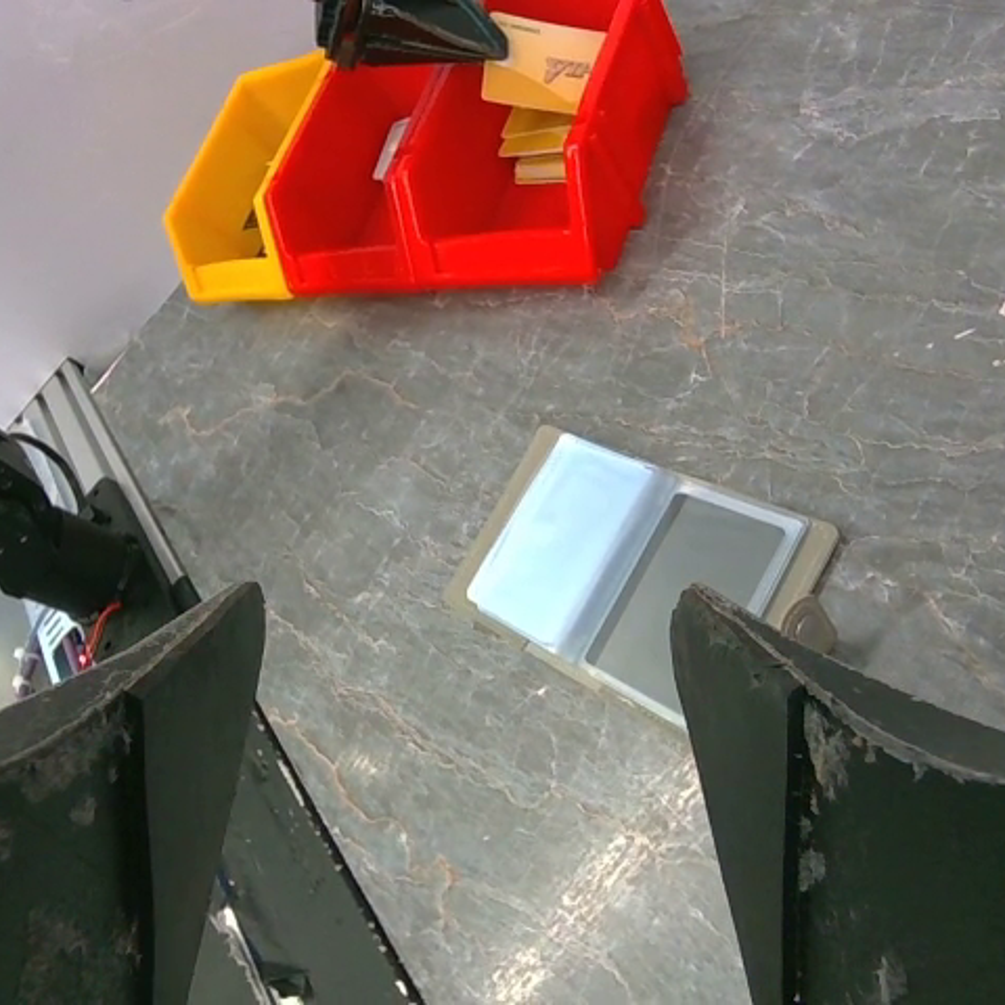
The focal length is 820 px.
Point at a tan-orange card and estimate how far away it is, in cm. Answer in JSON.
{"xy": [543, 74], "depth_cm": 46.2}
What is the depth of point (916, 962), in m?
0.07
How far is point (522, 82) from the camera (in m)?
0.47
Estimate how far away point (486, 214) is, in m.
0.51
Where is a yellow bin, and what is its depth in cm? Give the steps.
Position in the image: (216, 220)
Endpoints: (219, 299), (259, 70)
Size in the image = sqrt((259 - 219)**2 + (299 - 70)**2) = 232 px
Actual size ~ 18.1 cm
Depth = focal length * actual size / size in the image = 820 * 18.1 / 232 = 64.0 cm
